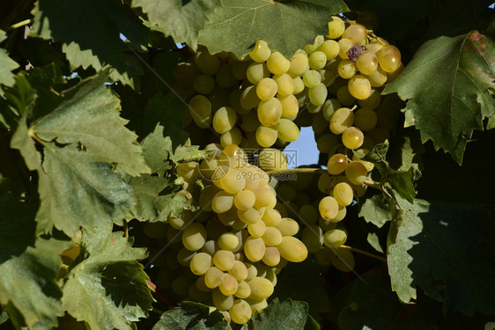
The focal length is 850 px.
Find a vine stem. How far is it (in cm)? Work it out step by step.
Pixel: (364, 253)
Endpoints: (340, 245), (386, 260)
Span in the image = √((386 − 340)² + (260 − 245)²) = 48 px
Real span ≈ 3.6 cm
Distance = focal length × real span / span in the image = 850 × 3.6 / 48 = 63.8 cm
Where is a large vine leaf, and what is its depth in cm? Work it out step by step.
Pixel: (81, 159)
Endpoints: (72, 235), (83, 82)
Span in the image = √((83 − 72)² + (235 − 82)²) = 153 px
Real span ≈ 9.1 cm
Distance = focal length × real span / span in the image = 850 × 9.1 / 153 = 50.6 cm
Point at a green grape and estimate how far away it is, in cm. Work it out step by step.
Pixel: (200, 111)
Endpoints: (196, 95), (204, 128)
Span in the image = √((204 − 196)² + (128 − 95)²) = 34 px
Real span ≈ 2.4 cm
Distance = focal length × real span / span in the image = 850 × 2.4 / 34 = 60.0 cm
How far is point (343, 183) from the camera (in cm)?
61.7
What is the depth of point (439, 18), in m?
0.683
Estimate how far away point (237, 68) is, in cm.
61.7
